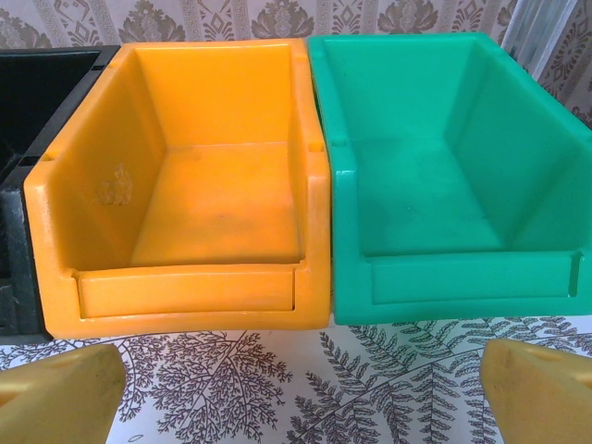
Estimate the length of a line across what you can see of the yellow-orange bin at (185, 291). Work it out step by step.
Real size ≈ 12.1 cm
Edges: (26, 193), (328, 182)
Size in pixels = sqrt((328 - 26)^2 + (193 - 182)^2) = 302 px
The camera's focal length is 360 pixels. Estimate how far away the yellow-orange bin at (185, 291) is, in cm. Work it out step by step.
Distance from the camera = focal length * real size / size in pixels = 360 * 12.1 / 302 = 14.4 cm
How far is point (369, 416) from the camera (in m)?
0.156
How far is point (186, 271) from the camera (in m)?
0.148
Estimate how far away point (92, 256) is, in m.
0.169
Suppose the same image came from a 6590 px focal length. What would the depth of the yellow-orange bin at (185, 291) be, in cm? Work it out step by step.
Distance from the camera = focal length * real size / size in pixels = 6590 * 12.1 / 302 = 264.0 cm
